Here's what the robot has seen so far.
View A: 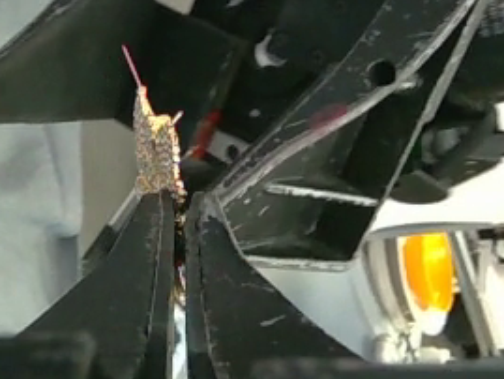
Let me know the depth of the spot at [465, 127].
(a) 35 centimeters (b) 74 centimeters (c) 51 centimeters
(a) 35 centimeters
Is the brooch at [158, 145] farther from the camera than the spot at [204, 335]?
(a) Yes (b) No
(a) Yes
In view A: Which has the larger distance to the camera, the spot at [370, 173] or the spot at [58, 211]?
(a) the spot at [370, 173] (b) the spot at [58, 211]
(b) the spot at [58, 211]
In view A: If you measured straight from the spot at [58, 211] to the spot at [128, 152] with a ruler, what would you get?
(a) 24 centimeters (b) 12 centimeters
(b) 12 centimeters
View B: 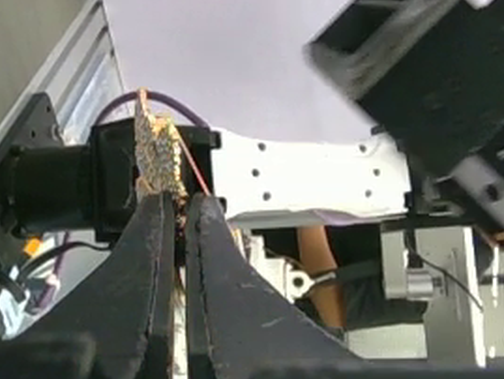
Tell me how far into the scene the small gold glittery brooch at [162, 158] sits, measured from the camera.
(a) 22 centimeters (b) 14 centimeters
(b) 14 centimeters
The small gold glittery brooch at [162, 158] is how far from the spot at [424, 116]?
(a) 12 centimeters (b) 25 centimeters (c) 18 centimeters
(a) 12 centimeters
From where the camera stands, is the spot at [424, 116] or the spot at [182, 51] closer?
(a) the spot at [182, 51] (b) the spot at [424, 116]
(b) the spot at [424, 116]
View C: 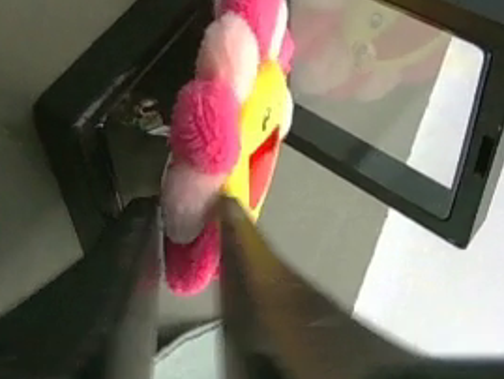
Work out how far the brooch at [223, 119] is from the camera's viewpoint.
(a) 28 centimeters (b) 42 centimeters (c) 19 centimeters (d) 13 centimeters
(d) 13 centimeters
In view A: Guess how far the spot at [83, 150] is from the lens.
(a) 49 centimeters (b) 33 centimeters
(a) 49 centimeters
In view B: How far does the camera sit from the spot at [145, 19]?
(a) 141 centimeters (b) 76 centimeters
(b) 76 centimeters
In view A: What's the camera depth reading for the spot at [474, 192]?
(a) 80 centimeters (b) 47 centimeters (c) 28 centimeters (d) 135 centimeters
(b) 47 centimeters
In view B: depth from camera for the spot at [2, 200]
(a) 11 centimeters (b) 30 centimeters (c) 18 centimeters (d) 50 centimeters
(d) 50 centimeters
